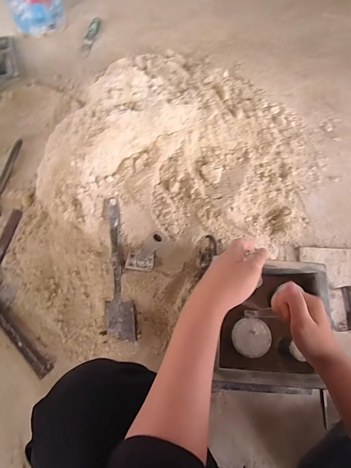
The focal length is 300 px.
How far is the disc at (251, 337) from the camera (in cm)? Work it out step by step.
Edges: (251, 317), (251, 358)
Real size across the view ~ 8.0 cm
Apparent size = 358 - 317 = 41 px
Distance from the camera = focal length * real size / apparent size = 300 * 8.0 / 41 = 58.5 cm
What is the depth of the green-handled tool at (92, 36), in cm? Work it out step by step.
Edges: (98, 17), (83, 54)
Real size across the view ~ 13.2 cm
Apparent size = sqrt((98 - 83)**2 + (54 - 17)**2) = 40 px
Distance from the camera = focal length * real size / apparent size = 300 * 13.2 / 40 = 99.0 cm
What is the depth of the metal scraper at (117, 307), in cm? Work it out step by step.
Edges: (117, 200), (116, 338)
Real size across the view ~ 31.2 cm
Apparent size = sqrt((117 - 116)**2 + (338 - 200)**2) = 138 px
Distance from the camera = focal length * real size / apparent size = 300 * 31.2 / 138 = 67.8 cm
